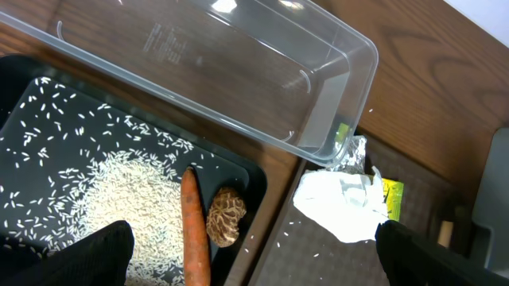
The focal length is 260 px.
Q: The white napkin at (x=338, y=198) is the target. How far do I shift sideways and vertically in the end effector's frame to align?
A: Right 10 cm, down 12 cm.
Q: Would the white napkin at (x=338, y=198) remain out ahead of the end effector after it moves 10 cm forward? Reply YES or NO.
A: YES.
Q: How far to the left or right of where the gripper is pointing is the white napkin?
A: Right 10 cm.
